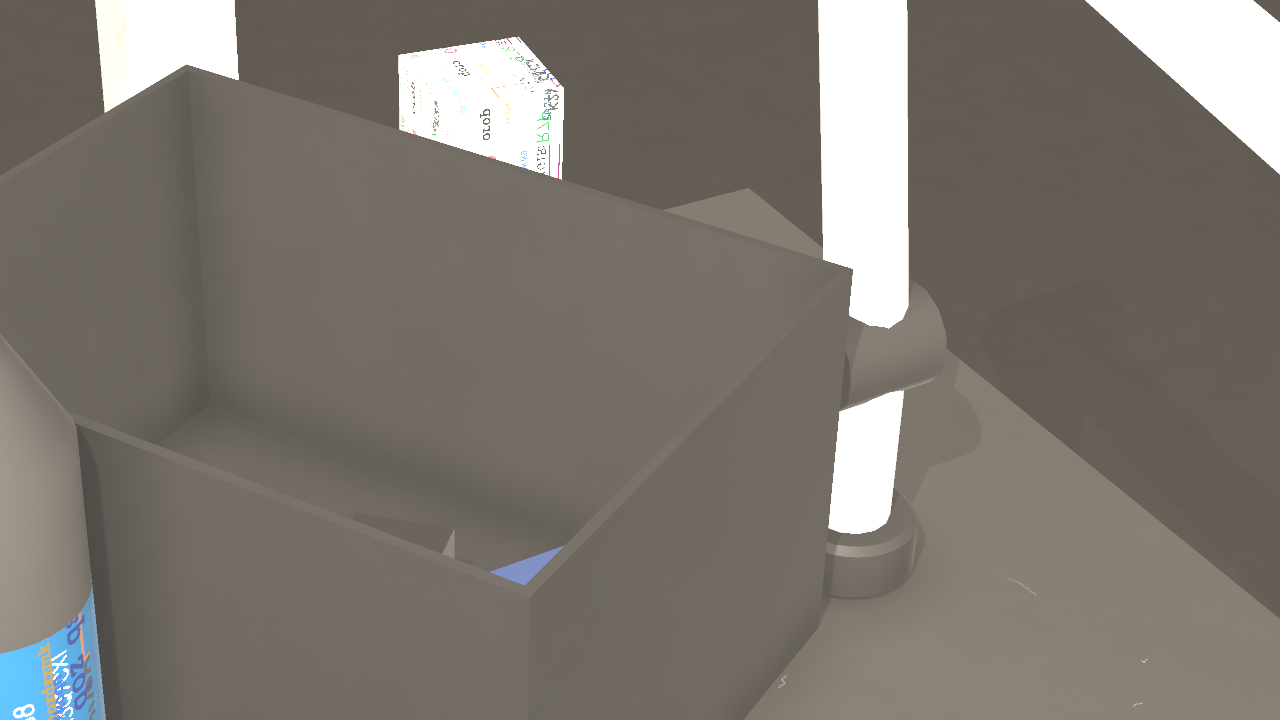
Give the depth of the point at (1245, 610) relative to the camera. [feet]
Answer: 4.5
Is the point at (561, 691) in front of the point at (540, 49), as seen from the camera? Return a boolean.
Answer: true
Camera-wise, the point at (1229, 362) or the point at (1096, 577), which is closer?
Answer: point at (1096, 577)
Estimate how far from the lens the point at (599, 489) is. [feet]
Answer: 4.5
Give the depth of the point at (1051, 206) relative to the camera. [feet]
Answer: 11.4
